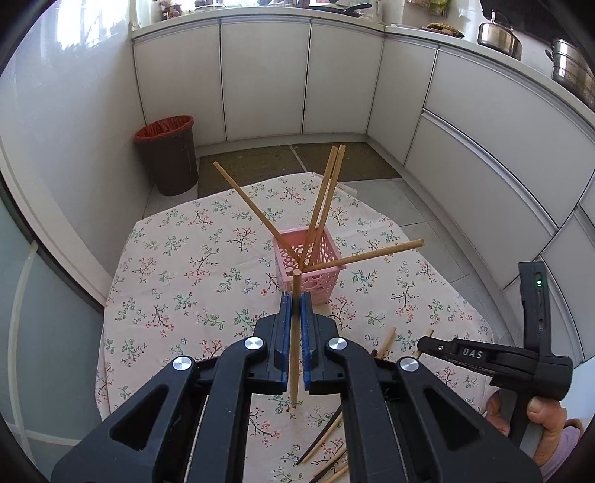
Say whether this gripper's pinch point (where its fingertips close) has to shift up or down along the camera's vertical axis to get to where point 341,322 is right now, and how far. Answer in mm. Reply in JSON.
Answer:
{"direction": "down", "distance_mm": 85}

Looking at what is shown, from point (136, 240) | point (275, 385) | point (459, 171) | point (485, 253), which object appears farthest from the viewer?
point (459, 171)

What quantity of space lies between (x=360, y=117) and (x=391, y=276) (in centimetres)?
111.2

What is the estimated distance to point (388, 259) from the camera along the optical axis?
411 mm

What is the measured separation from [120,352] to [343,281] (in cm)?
39.8

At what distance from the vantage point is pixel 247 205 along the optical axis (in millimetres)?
470

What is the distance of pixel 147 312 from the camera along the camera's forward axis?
31.0 centimetres

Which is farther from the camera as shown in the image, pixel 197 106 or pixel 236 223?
pixel 197 106

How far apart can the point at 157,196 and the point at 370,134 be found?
1.203 metres

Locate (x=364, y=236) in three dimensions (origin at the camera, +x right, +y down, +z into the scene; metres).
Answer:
(0.133, -0.013, 0.446)

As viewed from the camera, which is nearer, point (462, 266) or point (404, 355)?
point (404, 355)

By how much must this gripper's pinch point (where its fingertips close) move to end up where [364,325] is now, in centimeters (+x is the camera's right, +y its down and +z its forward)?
(10.3, 9.2, 19.5)

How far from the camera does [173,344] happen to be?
0.931ft

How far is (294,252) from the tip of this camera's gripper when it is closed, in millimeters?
190

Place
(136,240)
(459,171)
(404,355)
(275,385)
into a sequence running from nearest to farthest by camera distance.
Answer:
(275,385) < (404,355) < (136,240) < (459,171)

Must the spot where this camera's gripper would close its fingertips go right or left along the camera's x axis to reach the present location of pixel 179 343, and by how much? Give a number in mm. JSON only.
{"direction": "left", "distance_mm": 176}

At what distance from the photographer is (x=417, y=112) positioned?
0.803 m

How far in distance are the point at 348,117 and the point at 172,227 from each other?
112.4cm

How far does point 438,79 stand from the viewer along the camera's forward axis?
2.013ft

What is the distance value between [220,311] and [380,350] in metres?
0.249

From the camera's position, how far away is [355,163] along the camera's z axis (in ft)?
3.738

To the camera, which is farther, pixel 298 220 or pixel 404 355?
pixel 298 220

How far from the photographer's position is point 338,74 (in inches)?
36.10

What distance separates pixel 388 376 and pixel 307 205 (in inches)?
17.42

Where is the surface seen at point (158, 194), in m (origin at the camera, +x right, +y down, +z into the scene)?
(-0.645, -0.227, 0.908)

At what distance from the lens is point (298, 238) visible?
0.318m

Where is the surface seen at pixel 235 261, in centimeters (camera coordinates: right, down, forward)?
(-10.9, 3.1, 39.1)
